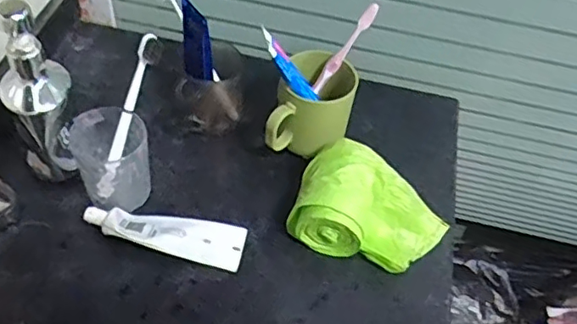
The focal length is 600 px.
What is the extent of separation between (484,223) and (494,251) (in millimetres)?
74

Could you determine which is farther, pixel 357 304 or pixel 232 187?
pixel 232 187

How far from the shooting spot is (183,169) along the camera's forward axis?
675mm

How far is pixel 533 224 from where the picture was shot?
3.365 feet

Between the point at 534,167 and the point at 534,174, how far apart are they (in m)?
0.020

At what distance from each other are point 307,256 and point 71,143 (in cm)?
26.3

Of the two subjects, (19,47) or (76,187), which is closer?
(19,47)

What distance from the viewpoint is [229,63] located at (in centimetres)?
70.0

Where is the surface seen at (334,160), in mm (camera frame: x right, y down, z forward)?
(48, -1, 612)

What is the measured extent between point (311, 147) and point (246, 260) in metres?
0.156

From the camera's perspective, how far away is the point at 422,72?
799 mm

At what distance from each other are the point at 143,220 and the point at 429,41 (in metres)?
0.422

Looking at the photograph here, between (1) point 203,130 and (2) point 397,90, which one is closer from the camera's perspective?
(1) point 203,130

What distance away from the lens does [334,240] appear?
1.961 ft

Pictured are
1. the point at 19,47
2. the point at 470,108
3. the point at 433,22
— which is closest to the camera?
the point at 19,47

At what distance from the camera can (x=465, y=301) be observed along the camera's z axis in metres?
0.979

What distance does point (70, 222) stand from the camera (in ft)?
1.996

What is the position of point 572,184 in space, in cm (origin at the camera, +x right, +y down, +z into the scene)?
(44.1, 3.5, 92.6)

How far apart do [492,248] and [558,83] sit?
40.5cm

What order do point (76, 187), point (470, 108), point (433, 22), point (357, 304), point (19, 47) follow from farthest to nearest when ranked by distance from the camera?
point (470, 108) → point (433, 22) → point (76, 187) → point (357, 304) → point (19, 47)

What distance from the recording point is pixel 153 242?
593 millimetres

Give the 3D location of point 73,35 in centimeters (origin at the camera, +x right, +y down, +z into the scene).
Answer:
(-29.0, -17.1, 80.1)

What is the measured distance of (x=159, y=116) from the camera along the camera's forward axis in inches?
28.13
